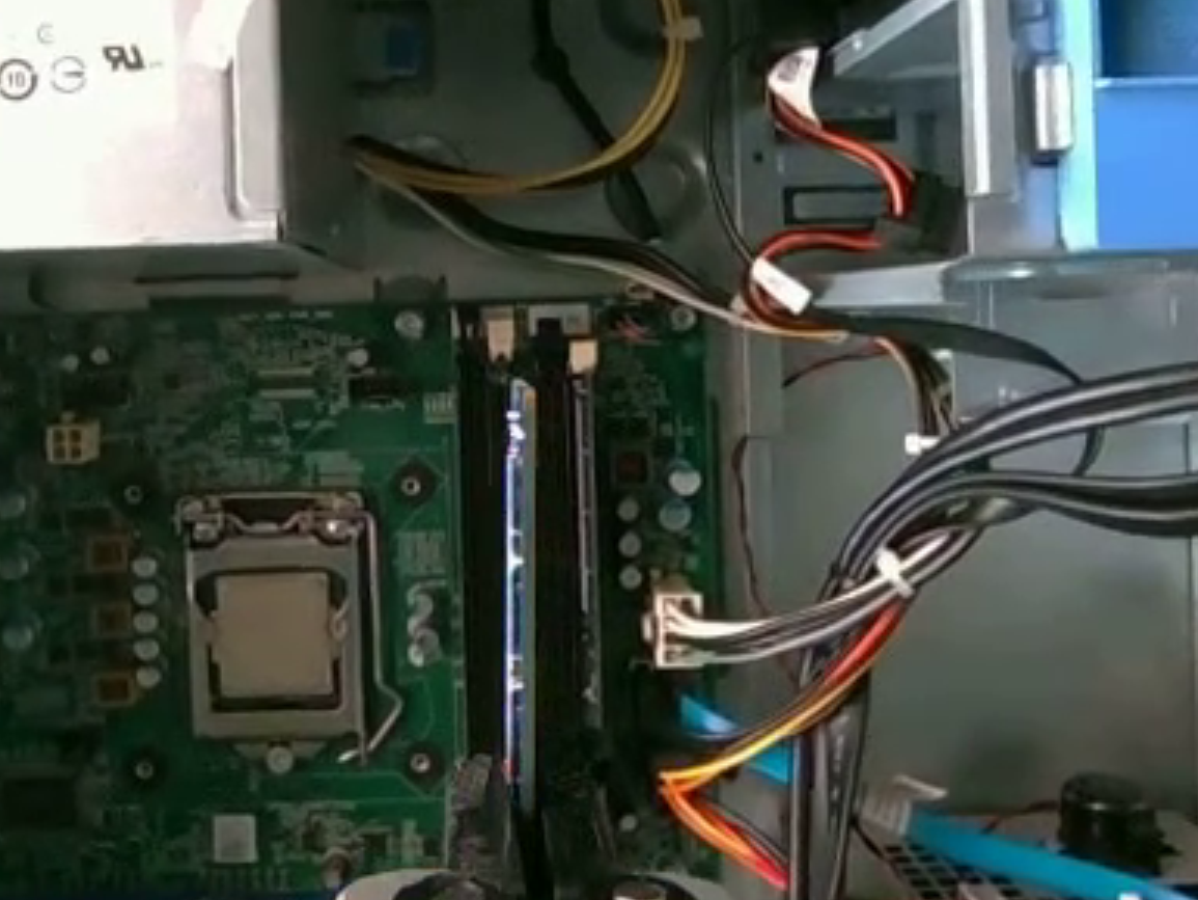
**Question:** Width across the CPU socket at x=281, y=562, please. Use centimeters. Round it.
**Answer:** Around 5 cm, I'd say.

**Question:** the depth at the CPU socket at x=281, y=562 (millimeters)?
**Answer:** The CPU socket at x=281, y=562 sits about 330 mm away.

